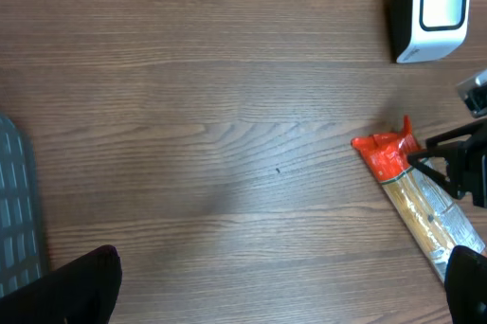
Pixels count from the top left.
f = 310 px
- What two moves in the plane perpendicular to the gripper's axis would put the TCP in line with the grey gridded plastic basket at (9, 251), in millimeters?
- It's 249 mm to the left and 133 mm down in the gripper's frame.
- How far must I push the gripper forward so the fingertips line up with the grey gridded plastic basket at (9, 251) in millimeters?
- Around 143 mm to go.
